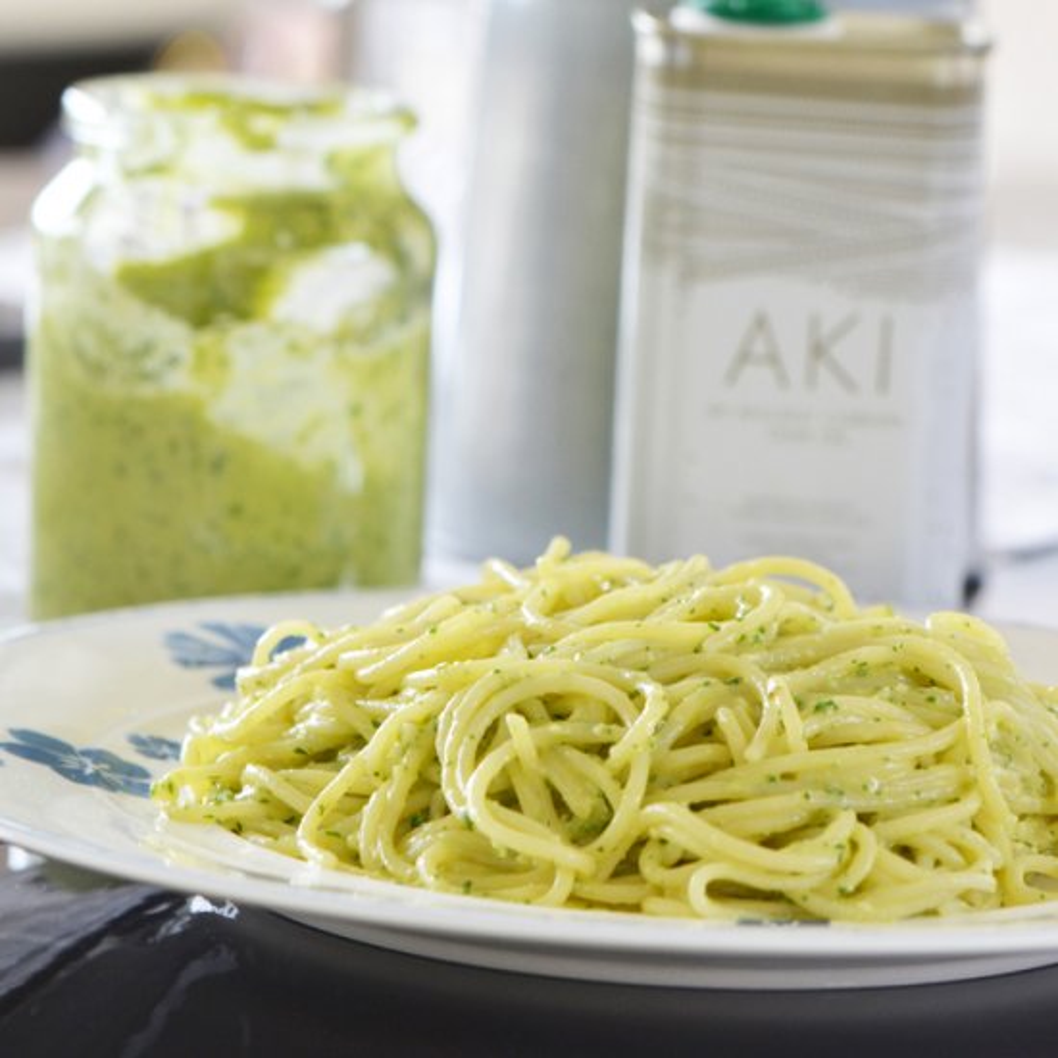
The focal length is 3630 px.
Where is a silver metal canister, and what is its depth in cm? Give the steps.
Pixel: (803, 297)
Edge pixels: (803, 25), (808, 556)
Span in pixels = sqrt((808 - 803)^2 + (556 - 25)^2) = 531 px
True span: about 12.1 cm
Depth = focal length * true span / span in pixels = 3630 * 12.1 / 531 = 82.7 cm
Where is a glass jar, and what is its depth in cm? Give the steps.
Pixel: (226, 345)
Edge pixels: (206, 591), (249, 83)
Span in pixels = sqrt((249 - 206)^2 + (591 - 83)^2) = 510 px
True span: about 11.6 cm
Depth = focal length * true span / span in pixels = 3630 * 11.6 / 510 = 82.6 cm
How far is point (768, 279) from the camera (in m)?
0.830
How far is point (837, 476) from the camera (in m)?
0.835
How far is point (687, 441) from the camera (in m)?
0.836
